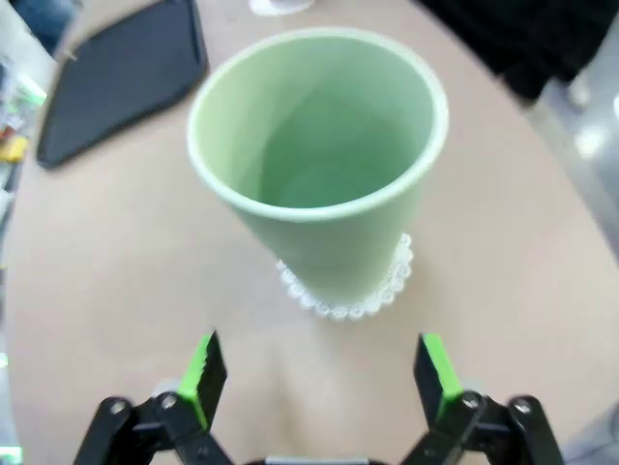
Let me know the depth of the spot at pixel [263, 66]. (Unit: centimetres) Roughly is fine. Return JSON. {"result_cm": 13}
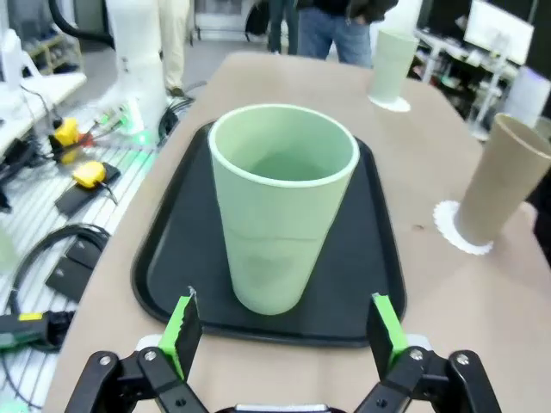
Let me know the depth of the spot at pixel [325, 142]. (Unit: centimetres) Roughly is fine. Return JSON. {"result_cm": 20}
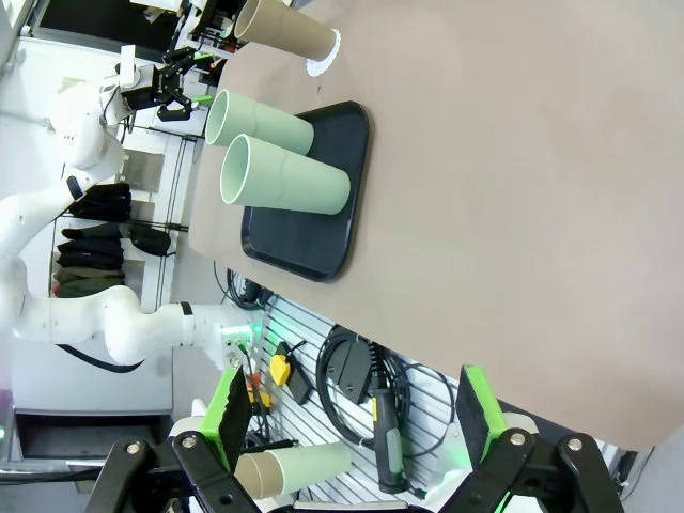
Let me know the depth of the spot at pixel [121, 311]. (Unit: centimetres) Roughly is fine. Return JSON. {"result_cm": 80}
